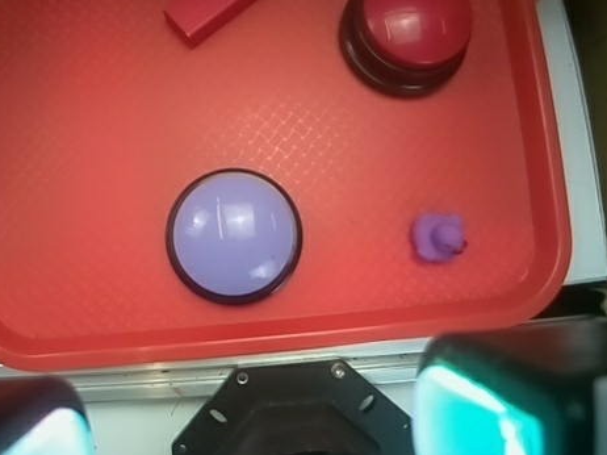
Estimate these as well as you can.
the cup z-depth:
not in view
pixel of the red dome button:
(411,23)
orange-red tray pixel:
(71,111)
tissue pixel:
not in view
